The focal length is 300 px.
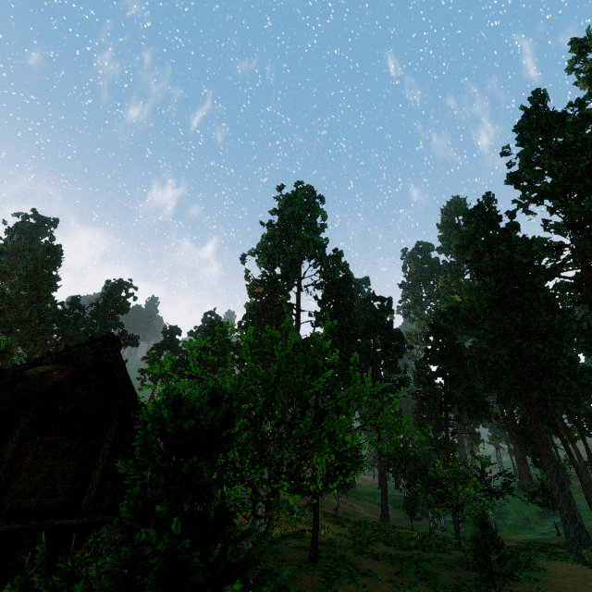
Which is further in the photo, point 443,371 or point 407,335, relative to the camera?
point 407,335

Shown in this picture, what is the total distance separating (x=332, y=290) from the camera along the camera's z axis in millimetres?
44062

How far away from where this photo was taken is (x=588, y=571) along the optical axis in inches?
698

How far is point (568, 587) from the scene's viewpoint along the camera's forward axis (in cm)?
1589

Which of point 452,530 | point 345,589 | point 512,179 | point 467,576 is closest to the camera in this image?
point 345,589

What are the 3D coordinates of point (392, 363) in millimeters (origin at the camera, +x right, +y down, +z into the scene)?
(13838, 9601, 42375)

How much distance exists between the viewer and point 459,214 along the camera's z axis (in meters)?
77.9

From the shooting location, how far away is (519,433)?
49.7m

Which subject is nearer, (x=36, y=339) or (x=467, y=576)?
(x=467, y=576)

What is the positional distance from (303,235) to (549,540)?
42058 mm

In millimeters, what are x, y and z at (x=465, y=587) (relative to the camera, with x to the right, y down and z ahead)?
(9041, 15544, 15766)

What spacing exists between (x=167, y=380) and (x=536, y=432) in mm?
54509

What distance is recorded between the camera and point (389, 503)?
144ft

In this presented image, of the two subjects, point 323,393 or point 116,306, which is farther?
point 116,306

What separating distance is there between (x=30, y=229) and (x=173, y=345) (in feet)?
128

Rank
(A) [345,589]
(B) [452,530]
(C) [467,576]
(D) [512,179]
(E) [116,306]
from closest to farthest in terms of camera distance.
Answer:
(A) [345,589], (C) [467,576], (D) [512,179], (B) [452,530], (E) [116,306]

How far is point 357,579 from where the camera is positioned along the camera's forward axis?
49.7 feet

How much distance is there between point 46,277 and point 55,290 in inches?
117

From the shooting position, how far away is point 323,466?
695cm

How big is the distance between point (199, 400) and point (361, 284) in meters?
66.0

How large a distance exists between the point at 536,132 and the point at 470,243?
44.6 ft

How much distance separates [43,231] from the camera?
63.2 metres

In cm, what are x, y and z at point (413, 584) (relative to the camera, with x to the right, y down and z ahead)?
(604, 1488, 1529)
